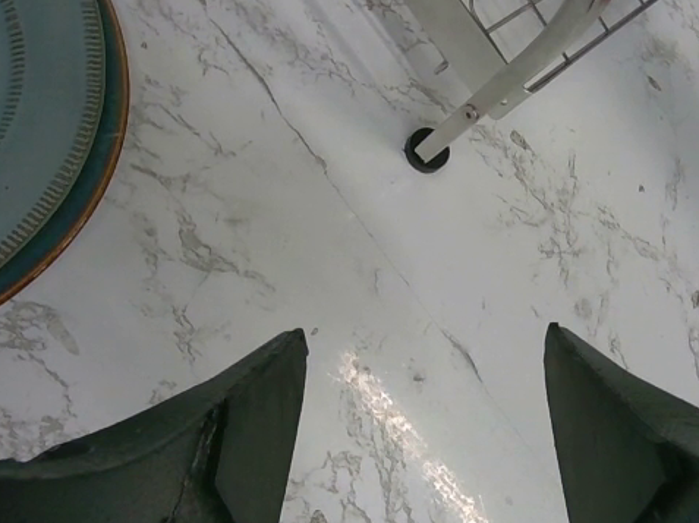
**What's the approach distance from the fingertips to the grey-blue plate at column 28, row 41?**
12.3 cm

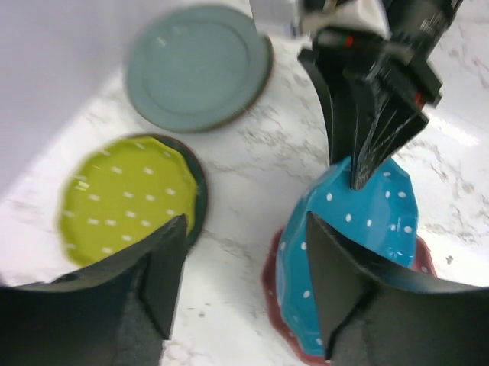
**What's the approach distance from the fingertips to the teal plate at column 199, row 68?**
34.6 cm

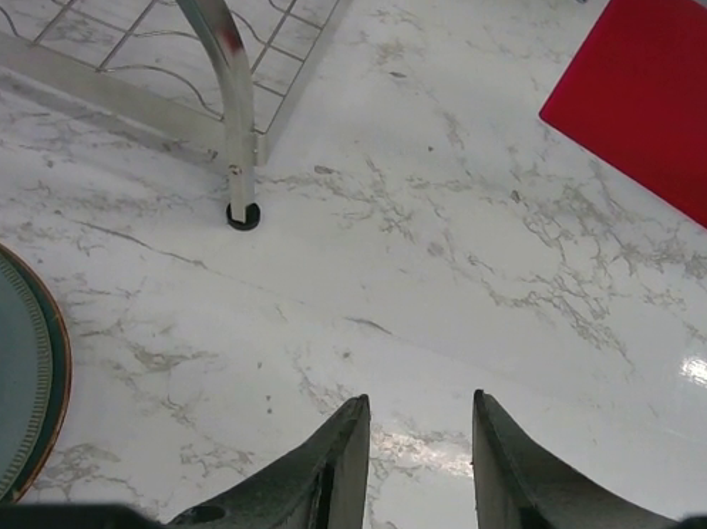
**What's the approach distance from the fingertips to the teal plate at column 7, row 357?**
10.2 cm

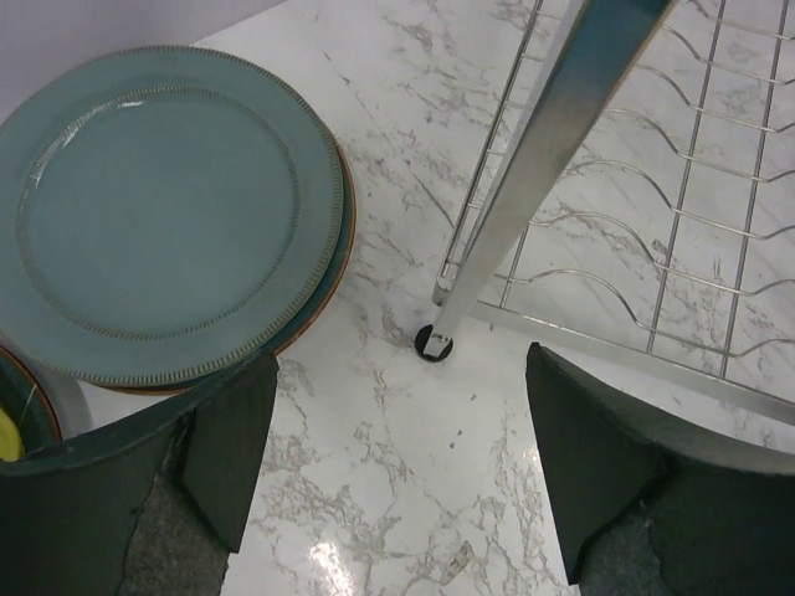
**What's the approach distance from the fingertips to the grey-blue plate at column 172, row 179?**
17.4 cm

